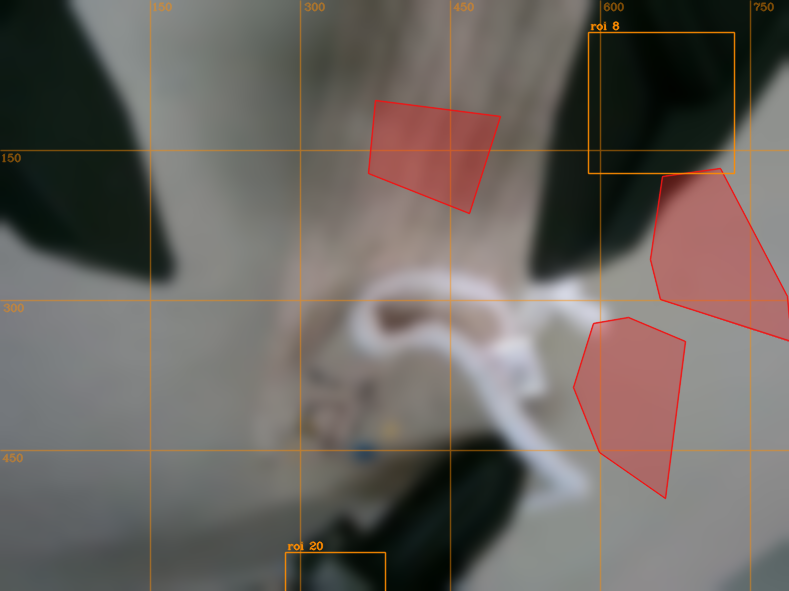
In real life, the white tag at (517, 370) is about 2.5 cm long.
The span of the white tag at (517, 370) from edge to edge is 1.6 cm.
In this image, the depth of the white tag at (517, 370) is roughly 22.5 cm.
